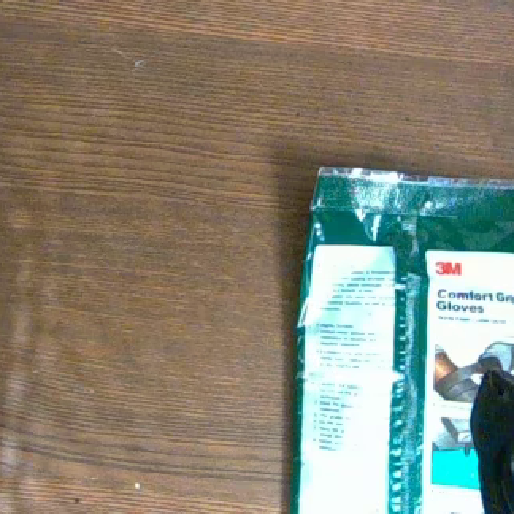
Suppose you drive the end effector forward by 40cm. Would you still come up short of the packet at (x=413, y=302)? nope
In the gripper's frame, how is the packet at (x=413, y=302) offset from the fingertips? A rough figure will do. right by 13cm, down by 10cm and forward by 18cm
